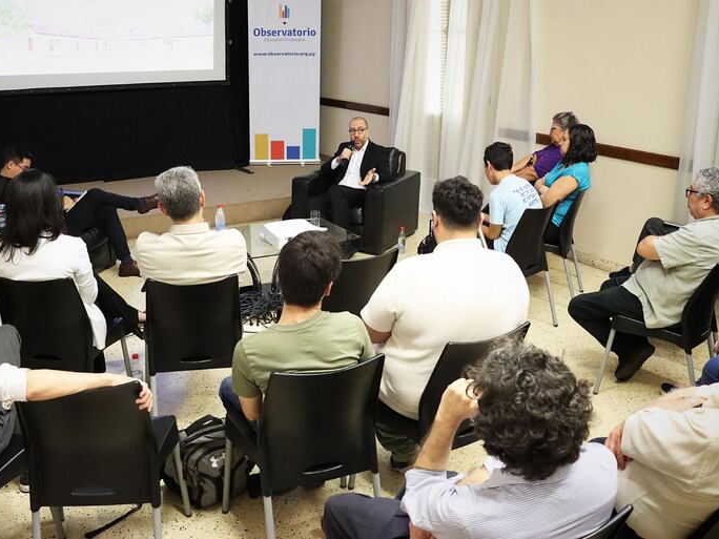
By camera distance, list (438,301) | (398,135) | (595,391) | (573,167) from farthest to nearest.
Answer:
(398,135)
(573,167)
(595,391)
(438,301)

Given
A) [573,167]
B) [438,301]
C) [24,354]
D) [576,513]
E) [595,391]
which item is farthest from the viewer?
[573,167]

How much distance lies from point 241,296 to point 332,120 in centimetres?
434

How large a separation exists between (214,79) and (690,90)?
4616mm

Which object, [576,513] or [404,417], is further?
[404,417]

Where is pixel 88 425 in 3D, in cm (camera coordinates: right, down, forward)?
(-75, 43, 210)

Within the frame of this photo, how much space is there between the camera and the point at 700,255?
3345 millimetres

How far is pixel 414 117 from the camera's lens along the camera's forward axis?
22.9 feet

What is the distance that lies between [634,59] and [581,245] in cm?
137

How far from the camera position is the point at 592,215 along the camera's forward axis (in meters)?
5.52

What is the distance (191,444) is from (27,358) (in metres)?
0.83

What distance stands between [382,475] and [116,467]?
1.16 meters

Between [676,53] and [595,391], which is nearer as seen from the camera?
[595,391]

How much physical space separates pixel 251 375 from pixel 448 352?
620 millimetres

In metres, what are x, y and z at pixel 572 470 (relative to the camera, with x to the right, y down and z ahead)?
(0.43, 0.41, 1.54)

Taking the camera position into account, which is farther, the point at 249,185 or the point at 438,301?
the point at 249,185

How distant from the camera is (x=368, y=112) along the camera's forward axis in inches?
306

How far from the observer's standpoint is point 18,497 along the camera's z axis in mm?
2781

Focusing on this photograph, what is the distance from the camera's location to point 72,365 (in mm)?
3074

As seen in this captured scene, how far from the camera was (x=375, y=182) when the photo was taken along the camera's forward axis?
223 inches

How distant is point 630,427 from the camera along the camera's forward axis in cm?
189

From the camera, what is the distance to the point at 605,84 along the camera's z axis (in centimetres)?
523

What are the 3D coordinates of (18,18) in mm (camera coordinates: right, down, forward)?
(-2855, -2103, 6293)
